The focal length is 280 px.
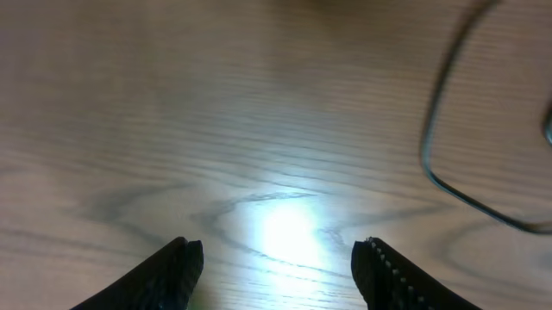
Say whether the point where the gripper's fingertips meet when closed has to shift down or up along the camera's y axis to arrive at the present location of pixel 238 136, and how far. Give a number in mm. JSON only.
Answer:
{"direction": "up", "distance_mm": 49}

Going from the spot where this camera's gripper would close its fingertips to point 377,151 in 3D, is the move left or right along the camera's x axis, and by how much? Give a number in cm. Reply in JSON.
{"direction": "right", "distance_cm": 8.0}

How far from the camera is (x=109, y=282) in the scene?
0.888 ft

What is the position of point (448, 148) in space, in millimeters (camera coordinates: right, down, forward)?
(135, -5, 220)

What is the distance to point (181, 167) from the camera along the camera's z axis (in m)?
0.232

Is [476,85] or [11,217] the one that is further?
[11,217]

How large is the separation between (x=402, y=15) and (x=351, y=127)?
0.279 feet

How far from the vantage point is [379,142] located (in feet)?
0.724

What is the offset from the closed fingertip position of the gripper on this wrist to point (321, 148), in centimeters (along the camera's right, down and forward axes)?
(3.5, -3.9, 12.9)

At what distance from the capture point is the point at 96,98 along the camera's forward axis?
218 millimetres

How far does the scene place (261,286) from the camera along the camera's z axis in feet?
0.870

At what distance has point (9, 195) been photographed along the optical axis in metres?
0.245

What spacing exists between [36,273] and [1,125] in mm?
146

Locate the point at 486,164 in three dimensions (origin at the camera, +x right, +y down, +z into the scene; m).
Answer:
(0.167, 0.008, 0.223)

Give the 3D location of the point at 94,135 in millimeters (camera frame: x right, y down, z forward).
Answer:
(-150, -16, 227)

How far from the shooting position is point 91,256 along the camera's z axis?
0.262 meters

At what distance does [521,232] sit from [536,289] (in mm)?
66

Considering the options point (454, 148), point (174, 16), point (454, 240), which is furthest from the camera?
point (454, 240)

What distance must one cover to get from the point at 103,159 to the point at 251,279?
0.169 metres

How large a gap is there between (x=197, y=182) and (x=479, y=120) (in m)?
0.229

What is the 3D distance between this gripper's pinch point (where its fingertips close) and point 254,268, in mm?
180

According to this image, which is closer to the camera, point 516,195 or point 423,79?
point 423,79

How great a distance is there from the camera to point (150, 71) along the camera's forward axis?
210 mm

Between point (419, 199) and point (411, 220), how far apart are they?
2.1 cm

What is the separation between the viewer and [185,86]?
0.213 meters

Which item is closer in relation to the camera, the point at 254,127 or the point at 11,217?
the point at 254,127

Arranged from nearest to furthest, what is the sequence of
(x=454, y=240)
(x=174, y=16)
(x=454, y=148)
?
(x=174, y=16) → (x=454, y=148) → (x=454, y=240)
